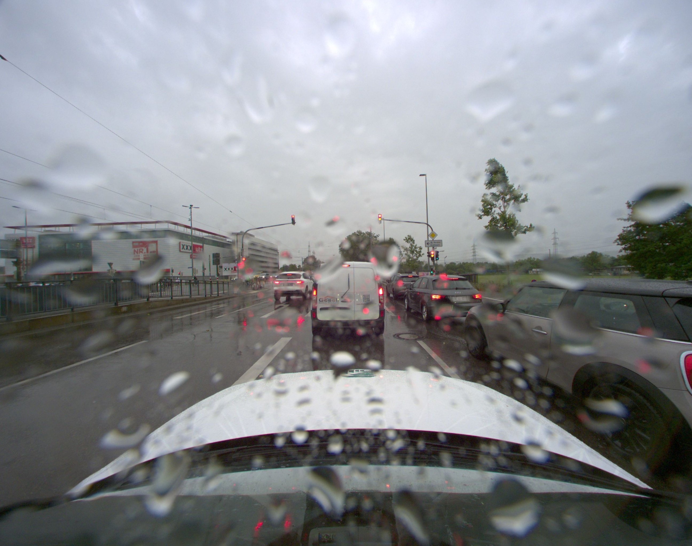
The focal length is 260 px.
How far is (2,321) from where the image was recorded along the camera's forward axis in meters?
6.26

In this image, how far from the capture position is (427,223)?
96.6 ft

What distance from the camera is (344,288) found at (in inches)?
233

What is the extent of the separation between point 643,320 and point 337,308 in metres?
4.65

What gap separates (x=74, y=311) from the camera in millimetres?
7810

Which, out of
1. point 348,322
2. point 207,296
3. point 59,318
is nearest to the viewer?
point 348,322

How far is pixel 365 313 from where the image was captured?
5878 mm

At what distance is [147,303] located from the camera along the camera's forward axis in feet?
34.6

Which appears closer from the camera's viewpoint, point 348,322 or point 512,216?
point 348,322

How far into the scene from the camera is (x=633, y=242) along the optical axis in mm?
29975

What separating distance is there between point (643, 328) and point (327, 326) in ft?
15.6

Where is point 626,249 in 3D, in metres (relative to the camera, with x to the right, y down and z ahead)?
(32.46, -2.59, 30.47)

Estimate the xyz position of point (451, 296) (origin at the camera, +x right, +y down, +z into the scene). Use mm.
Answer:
(2861, 700, 7342)

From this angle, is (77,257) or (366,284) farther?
(77,257)

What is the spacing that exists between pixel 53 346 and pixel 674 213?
50.1 metres

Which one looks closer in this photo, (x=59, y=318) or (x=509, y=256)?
(x=59, y=318)

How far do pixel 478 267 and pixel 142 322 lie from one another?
74.0 feet

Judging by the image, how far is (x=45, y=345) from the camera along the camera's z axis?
22.8 ft

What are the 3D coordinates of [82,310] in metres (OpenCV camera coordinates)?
(-8.40, 1.20, 8.11)

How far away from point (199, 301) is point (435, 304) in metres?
12.0

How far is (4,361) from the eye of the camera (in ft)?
20.3

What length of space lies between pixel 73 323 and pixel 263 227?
654 inches

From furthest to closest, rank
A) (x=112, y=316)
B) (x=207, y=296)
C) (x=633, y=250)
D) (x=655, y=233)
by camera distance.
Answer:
1. (x=633, y=250)
2. (x=655, y=233)
3. (x=207, y=296)
4. (x=112, y=316)
